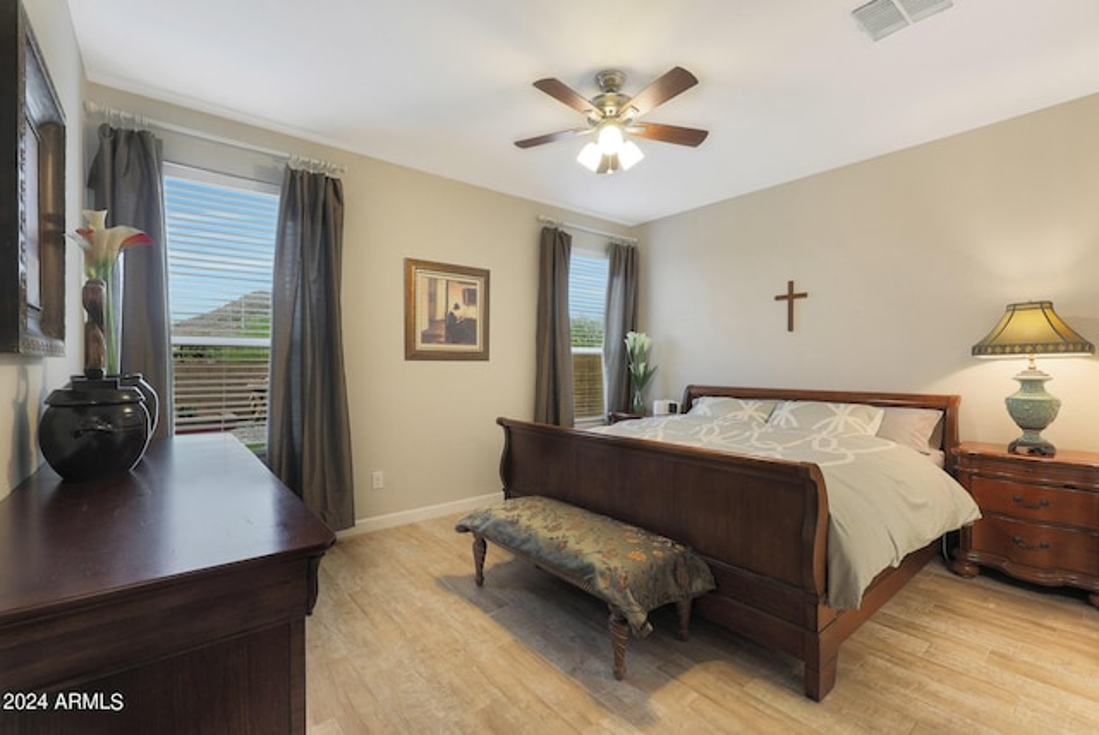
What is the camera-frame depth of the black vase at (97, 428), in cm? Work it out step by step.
Opposite edges: (37, 428), (153, 428)
Real size across the line of sight: about 30.9 cm
Size in pixels = 153 - 37 = 116 px
Focal length: about 480 px
Distance from the camera = focal length * real size / size in pixels = 480 * 30.9 / 116 = 127.9 cm
